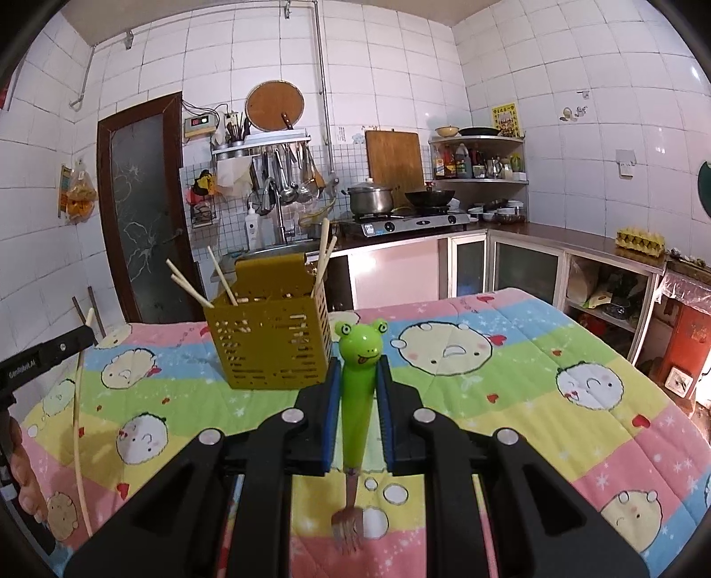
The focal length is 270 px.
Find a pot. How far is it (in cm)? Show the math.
Pixel: (371, 200)
Opposite edges: (349, 203), (392, 195)
Apparent size = √((392 − 349)² + (203 − 195)²) = 44 px
Physical size ≈ 23.4 cm
Depth = focal length × physical size / apparent size = 270 × 23.4 / 44 = 143.6 cm
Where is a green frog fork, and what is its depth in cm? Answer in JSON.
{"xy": [358, 383], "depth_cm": 11.3}
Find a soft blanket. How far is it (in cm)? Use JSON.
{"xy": [511, 400], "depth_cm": 25.9}
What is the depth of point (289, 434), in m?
0.071
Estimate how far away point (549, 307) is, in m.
0.416
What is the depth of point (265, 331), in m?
0.320
